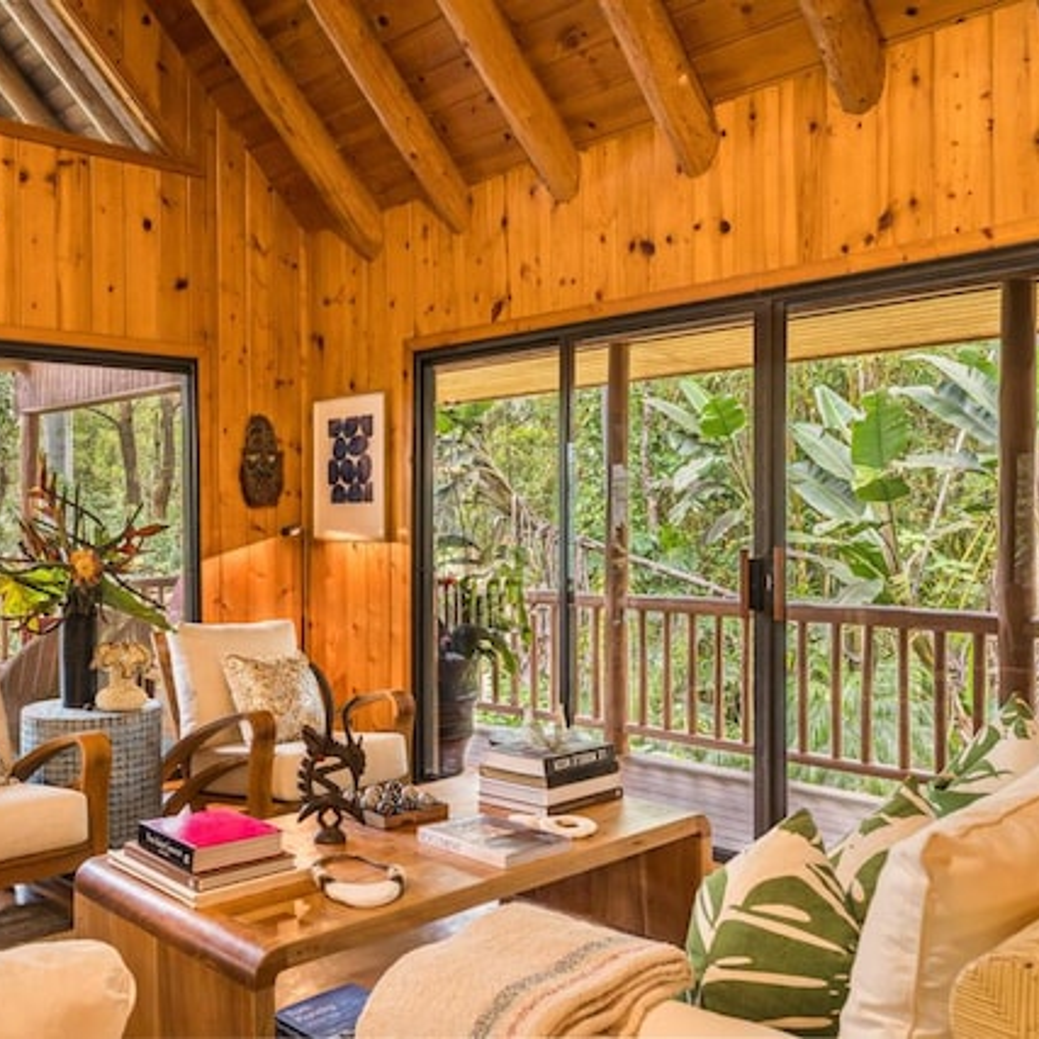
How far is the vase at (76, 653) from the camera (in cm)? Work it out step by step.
Endpoints: (79, 611), (78, 709)
Physical size: about 37.5 cm
Apparent size = sqrt((79 - 78)^2 + (709 - 611)^2) = 98 px
Focal length: about 1110 px
Distance from the camera = focal length * physical size / apparent size = 1110 * 37.5 / 98 = 424.7 cm
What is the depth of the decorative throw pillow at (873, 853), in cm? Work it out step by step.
Endpoints: (921, 785), (844, 896)
Physical size: about 20.2 cm
Apparent size = sqrt((921 - 844)^2 + (896 - 785)^2) = 135 px
Distance from the camera = focal length * physical size / apparent size = 1110 * 20.2 / 135 = 166.1 cm
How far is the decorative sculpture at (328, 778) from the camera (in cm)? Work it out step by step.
Endpoints: (346, 727), (335, 846)
Physical size: about 30.0 cm
Apparent size = sqrt((346 - 335)^2 + (846 - 727)^2) = 120 px
Distance from the camera = focal length * physical size / apparent size = 1110 * 30.0 / 120 = 277.5 cm
